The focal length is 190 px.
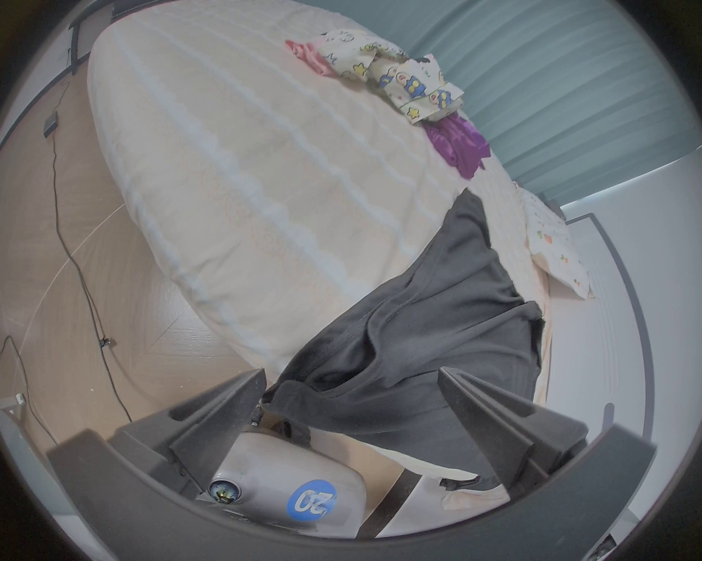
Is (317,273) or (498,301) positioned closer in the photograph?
(317,273)

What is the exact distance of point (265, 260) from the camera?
11.6 centimetres

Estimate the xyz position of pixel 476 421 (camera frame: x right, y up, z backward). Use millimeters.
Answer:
(51, -57, -56)

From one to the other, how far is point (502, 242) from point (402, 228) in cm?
36.7

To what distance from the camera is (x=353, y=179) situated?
17.0cm

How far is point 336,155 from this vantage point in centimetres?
16.8

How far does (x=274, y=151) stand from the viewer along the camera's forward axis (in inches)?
5.26

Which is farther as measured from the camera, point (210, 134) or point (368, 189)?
point (368, 189)

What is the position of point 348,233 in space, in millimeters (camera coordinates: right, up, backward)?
(0, 38, -152)

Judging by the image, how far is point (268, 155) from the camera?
0.131m

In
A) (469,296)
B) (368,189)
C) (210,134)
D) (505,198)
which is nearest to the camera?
(210,134)

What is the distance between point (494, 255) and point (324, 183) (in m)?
0.303

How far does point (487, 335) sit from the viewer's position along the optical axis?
0.739 ft

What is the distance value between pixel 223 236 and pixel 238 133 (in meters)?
0.096

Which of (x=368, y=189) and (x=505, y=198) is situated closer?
(x=368, y=189)

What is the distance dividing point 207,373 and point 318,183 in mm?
517

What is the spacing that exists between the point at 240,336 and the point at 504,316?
1.124ft

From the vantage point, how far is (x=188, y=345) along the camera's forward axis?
37.3 cm

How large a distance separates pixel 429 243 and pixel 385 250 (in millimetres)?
72

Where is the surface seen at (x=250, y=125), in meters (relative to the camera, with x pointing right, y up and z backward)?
(-0.087, 0.137, -0.126)

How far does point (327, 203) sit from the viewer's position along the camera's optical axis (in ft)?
0.487

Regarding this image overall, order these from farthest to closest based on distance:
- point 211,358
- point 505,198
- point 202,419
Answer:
point 505,198
point 211,358
point 202,419

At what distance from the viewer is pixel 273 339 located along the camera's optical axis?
4.48 inches
